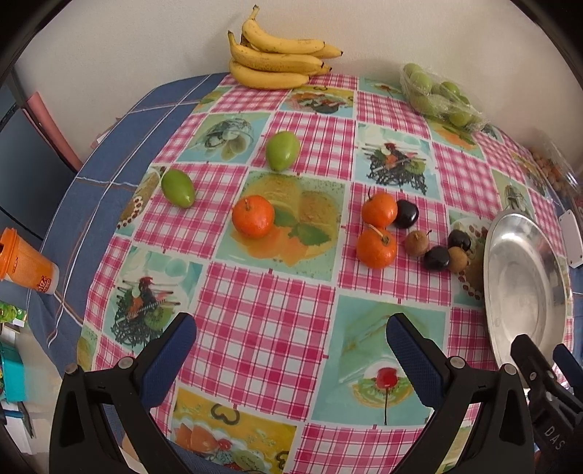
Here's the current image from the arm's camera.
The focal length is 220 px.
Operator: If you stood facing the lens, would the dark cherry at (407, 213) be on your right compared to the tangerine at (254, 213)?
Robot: No.
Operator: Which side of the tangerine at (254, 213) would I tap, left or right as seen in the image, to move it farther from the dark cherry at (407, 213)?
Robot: Right.
